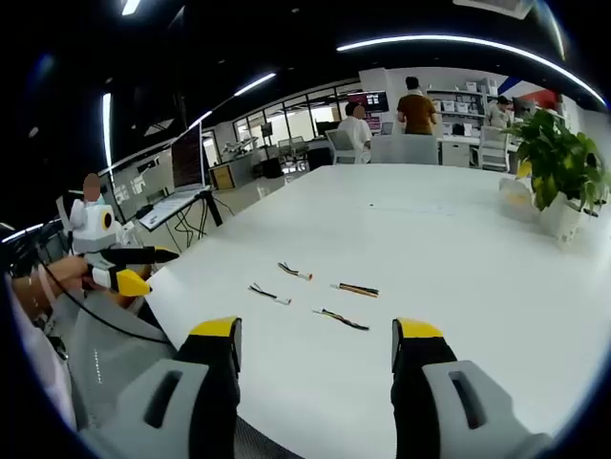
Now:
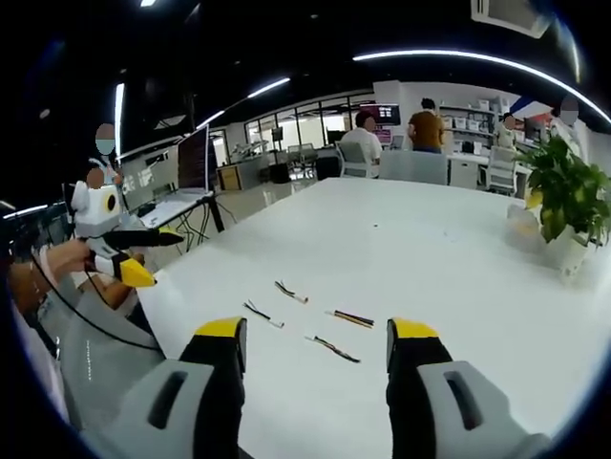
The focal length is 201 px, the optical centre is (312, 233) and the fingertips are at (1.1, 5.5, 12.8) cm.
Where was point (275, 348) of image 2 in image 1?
[281, 323]
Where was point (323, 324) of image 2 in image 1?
[329, 297]
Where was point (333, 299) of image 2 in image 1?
[336, 274]
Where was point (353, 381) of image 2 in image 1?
[363, 348]
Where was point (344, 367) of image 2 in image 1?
[351, 335]
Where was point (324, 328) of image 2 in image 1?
[330, 301]
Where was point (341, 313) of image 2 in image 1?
[346, 285]
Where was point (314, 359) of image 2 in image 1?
[321, 330]
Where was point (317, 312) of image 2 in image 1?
[322, 286]
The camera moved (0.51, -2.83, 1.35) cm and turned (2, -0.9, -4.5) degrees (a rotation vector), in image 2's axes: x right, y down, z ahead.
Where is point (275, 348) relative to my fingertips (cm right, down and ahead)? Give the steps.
Same point in image 1: (281, 323)
Lens distortion: too large to triangulate
Estimated depth ≈ 27.0 cm
Right of the camera ≈ -5.7 cm
Down from the camera ≈ 17.7 cm
Offset = (right, down, depth) − fingertips = (-5.7, 17.7, 27.0) − (1.1, 5.5, 12.8) = (-6.8, 12.2, 14.2) cm
If I closed now, would that point be between the fingertips? no
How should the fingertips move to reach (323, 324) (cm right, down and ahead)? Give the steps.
Same point in image 1: (329, 297)
Lens distortion: too large to triangulate
Estimated depth ≈ 30.4 cm
Right of the camera ≈ 1.8 cm
Down from the camera ≈ 14.8 cm
Offset = (right, down, depth) − fingertips = (1.8, 14.8, 30.4) − (1.1, 5.5, 12.8) = (0.7, 9.3, 17.6) cm
If I closed now, would that point be between the fingertips? no
